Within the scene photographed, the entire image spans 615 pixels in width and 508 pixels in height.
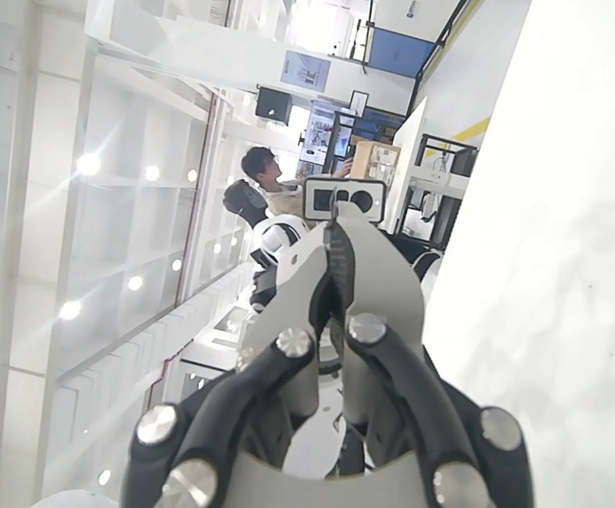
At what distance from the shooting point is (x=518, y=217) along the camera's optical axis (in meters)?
0.372

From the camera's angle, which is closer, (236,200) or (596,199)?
(596,199)

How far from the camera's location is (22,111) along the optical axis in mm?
3762

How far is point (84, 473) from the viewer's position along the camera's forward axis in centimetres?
537.3

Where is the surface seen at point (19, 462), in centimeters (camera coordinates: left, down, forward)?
(323.3, 237.5, 427.6)

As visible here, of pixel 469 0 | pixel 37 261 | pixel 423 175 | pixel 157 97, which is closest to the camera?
pixel 423 175

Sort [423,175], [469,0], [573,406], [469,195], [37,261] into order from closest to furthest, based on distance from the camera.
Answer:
[573,406]
[469,195]
[423,175]
[469,0]
[37,261]

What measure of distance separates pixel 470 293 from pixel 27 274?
4.805 metres

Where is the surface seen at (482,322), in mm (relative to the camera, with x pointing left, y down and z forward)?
(-212, 82, 401)

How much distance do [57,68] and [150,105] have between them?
148.6cm

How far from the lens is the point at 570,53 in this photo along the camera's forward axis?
1.118 ft

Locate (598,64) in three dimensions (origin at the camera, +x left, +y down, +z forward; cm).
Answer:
(-26.5, -17.1, 29.3)

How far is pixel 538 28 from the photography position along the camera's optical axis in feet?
1.403

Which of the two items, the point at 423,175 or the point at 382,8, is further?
the point at 382,8

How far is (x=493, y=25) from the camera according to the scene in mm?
2365

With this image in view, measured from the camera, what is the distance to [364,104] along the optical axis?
14.120ft

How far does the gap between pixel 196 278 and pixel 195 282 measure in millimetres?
87

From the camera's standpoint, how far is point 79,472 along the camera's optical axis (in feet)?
17.325

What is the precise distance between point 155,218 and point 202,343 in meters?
2.389

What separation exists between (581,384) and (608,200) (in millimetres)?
138

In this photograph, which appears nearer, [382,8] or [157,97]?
[382,8]

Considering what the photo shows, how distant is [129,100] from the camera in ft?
16.008

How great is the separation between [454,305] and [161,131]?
5849mm
